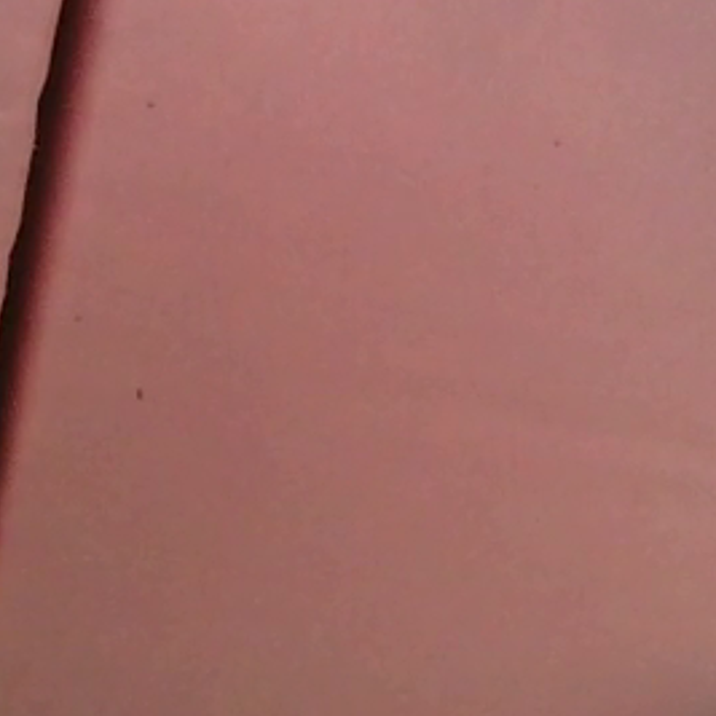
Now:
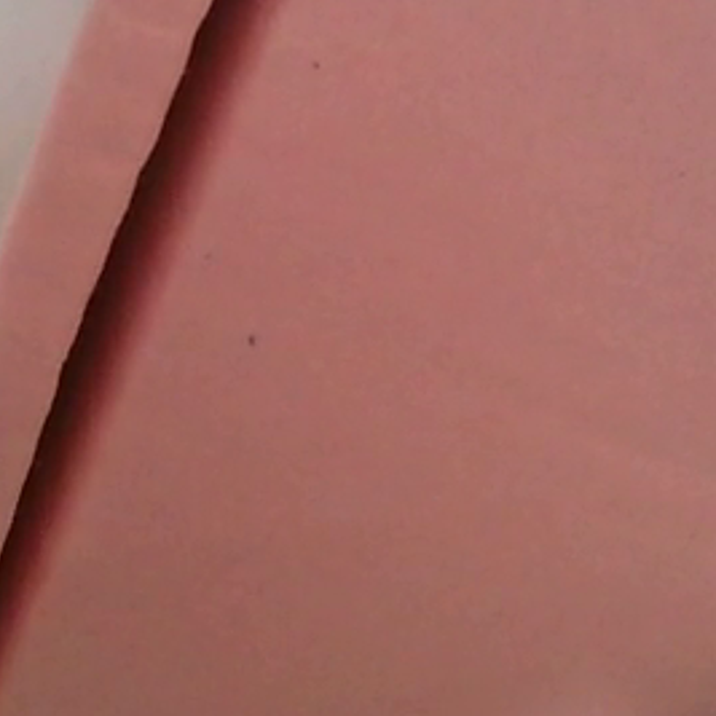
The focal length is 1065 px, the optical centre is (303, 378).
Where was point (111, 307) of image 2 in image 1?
moved
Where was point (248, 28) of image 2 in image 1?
moved
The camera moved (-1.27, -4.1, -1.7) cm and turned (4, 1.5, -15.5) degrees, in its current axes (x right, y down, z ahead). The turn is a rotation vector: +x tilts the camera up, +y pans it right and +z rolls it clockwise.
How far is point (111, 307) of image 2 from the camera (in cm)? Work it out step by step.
Same point in image 1: it moved, so can't triangulate
Estimated depth ≈ 8.3 cm
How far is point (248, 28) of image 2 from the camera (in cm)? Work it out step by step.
Same point in image 1: it moved, so can't triangulate
Estimated depth ≈ 8.5 cm
